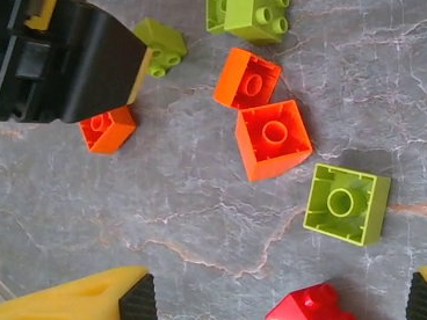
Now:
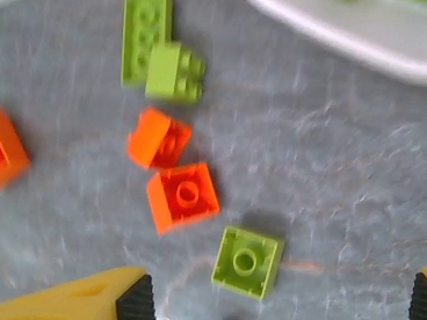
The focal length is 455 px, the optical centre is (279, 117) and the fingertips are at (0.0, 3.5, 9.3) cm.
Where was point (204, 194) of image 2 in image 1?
[294, 134]
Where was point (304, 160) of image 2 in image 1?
[408, 82]
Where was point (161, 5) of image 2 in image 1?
out of view
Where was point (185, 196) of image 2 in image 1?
[271, 136]
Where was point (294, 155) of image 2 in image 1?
[395, 78]
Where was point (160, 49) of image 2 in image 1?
out of view
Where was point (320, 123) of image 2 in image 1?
[425, 35]
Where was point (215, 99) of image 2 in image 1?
[302, 31]
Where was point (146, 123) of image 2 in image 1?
[229, 64]
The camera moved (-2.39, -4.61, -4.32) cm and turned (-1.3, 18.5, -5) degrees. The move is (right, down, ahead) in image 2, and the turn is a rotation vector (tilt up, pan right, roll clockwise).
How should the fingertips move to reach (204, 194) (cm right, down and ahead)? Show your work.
In image 1: (294, 134)
Lens distortion: small
Without the rotation = (294, 134) rotated by (1.3, -18.5, 5) degrees = (142, 119)
Shift in y = 119 - 194 = -75 px
Pixels from centre = 119 - 117 = 2 px
Depth = (focal length * move down - pixels from centre * move ahead) / shift = (455 * (-4.61) - 2 * (-4.32)) / (-75) = (-2097.55 - (-8.64)) / (-75) = -2088.91 / (-75) = 27.9 cm
Right of the camera = (x - centre x) * depth / focal length = (204 - 279) * 27.9 / 455 = -4.6 cm
Down from the camera = (y - centre y) * depth / focal length = (194 - 117) * 27.9 / 455 = 4.7 cm
Offset = (right, down, depth) - fingertips = (-4.6, 4.7, 27.9) - (0.0, 3.5, 9.3) = (-4.6, 1.2, 18.6) cm
If I closed now, would that point be between the fingertips? no
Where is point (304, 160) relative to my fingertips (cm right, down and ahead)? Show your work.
In image 1: (408, 82)
Lens distortion: small
Without the rotation = (408, 82) rotated by (1.3, -18.5, 5) degrees = (261, 78)
Shift in y = 78 - 160 = -82 px
Pixels from centre = 78 - 117 = -39 px
Depth = (focal length * move down - pixels from centre * move ahead) / shift = (455 * (-4.61) - (-39) * (-4.32)) / (-82) = (-2097.55 - 168.48) / (-82) = -2266.03 / (-82) = 27.6 cm
Right of the camera = (x - centre x) * depth / focal length = (304 - 279) * 27.6 / 455 = 1.5 cm
Down from the camera = (y - centre y) * depth / focal length = (160 - 117) * 27.6 / 455 = 2.6 cm
Offset = (right, down, depth) - fingertips = (1.5, 2.6, 27.6) - (0.0, 3.5, 9.3) = (1.5, -0.9, 18.3) cm
If I closed now, would that point be between the fingertips? no
